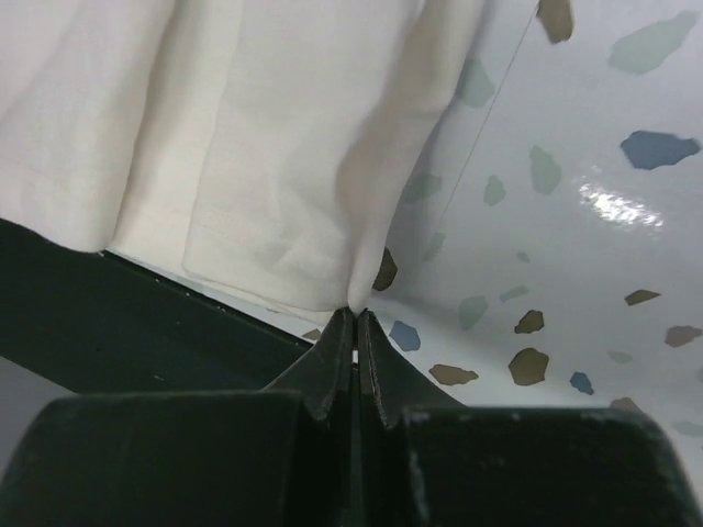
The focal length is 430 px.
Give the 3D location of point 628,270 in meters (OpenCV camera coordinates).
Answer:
(0.089, 0.000, 0.141)

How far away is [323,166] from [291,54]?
0.03m

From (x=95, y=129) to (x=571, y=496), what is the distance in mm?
170

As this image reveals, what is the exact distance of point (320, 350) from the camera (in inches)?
4.13

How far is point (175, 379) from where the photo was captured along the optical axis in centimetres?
23.0

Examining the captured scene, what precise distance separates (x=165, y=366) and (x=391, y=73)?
0.617 ft

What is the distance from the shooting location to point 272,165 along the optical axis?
13.4 cm

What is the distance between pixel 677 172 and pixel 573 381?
8.3cm

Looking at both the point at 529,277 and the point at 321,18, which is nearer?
the point at 321,18

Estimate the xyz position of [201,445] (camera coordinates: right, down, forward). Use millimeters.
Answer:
(-12, 13, 32)

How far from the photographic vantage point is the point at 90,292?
219 millimetres

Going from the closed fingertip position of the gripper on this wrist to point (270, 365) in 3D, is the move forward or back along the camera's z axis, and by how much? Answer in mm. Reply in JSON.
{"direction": "forward", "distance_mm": 56}

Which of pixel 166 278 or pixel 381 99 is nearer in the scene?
pixel 381 99

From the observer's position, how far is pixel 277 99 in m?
0.13

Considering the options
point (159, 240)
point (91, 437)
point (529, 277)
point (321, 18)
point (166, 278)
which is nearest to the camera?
point (91, 437)

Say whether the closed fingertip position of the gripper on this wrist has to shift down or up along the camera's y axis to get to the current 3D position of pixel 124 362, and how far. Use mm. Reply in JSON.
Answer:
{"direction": "down", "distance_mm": 33}

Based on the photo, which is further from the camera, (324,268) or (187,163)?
(187,163)

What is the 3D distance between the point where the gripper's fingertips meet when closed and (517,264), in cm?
6.0

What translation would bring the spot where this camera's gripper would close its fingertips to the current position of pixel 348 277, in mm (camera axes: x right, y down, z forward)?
(-2, -16, -7)

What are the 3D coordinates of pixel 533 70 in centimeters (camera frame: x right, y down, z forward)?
(5.0, -5.7, 12.3)

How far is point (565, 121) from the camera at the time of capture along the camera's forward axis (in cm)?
12.7

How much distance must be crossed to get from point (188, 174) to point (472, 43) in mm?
109

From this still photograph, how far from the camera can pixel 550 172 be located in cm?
13.4

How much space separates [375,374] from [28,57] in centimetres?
18.4

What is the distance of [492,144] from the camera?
136 mm

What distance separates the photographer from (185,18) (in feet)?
0.46

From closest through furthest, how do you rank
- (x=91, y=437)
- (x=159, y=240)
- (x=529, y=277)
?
(x=91, y=437) → (x=529, y=277) → (x=159, y=240)
